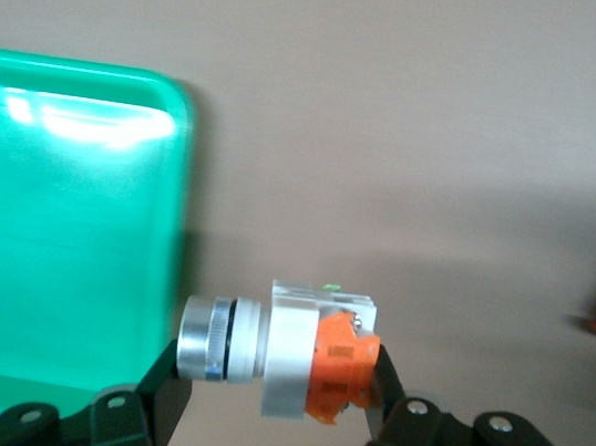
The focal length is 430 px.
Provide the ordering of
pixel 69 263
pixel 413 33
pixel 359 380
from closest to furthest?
pixel 359 380
pixel 413 33
pixel 69 263

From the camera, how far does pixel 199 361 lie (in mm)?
128

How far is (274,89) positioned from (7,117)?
0.602ft

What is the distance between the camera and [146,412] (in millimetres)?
120

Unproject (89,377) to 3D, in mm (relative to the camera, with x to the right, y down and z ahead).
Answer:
(-154, 114, 318)

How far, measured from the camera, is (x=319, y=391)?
0.13 metres

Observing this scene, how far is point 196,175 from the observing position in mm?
293

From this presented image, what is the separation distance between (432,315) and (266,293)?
11.8cm

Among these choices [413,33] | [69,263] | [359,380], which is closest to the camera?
[359,380]

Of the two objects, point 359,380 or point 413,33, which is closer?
point 359,380

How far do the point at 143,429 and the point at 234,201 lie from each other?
207mm

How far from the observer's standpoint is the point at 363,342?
0.432ft

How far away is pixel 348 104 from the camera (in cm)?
28.2

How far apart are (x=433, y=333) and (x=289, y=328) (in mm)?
207

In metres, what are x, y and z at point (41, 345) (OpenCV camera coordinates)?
(-0.188, 0.090, 0.316)

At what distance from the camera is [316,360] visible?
0.424ft

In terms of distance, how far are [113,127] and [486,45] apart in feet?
0.83

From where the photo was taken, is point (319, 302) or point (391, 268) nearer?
point (319, 302)

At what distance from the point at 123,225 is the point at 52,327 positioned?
9.5cm

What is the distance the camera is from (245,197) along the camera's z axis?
294mm

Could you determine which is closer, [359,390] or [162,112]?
[359,390]

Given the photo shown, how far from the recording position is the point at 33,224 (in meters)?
0.30

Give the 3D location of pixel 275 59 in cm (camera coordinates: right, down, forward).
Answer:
(-1.5, -10.7, 27.9)
